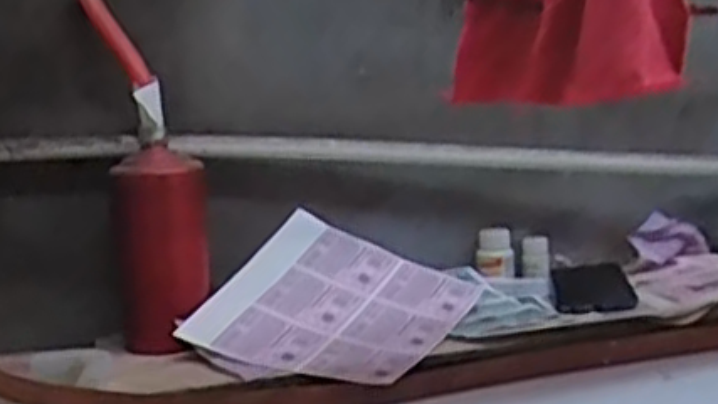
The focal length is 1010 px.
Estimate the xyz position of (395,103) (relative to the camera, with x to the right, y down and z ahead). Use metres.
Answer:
(0.039, -0.104, 1.070)

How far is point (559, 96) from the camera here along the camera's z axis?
70.2cm

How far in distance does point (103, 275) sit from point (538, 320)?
0.42 meters

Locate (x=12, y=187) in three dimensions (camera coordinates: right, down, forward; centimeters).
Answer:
(-33.0, -1.4, 96.1)

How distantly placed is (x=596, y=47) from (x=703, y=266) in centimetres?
54.8

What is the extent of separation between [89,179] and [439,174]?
0.35 m

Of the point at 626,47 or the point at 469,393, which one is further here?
the point at 469,393

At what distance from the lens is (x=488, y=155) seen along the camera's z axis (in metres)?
1.05

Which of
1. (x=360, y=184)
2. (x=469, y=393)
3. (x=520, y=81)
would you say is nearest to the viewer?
(x=520, y=81)

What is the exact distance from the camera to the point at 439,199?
1.08m

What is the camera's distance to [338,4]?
38.50 inches

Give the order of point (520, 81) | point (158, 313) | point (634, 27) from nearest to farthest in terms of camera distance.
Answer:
point (634, 27) < point (520, 81) < point (158, 313)

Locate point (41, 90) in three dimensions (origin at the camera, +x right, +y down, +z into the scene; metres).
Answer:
(-0.299, -0.105, 0.954)

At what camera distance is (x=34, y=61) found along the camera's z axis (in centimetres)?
94.3

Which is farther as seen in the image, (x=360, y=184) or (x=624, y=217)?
(x=624, y=217)

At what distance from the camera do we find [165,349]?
0.91 metres

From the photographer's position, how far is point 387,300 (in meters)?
0.96

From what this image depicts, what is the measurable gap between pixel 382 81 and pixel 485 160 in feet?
0.44

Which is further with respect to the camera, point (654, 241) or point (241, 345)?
point (654, 241)

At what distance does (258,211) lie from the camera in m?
1.02

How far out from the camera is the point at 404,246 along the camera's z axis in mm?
1104

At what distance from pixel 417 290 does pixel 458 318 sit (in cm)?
6.4

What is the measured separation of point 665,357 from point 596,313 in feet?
0.27
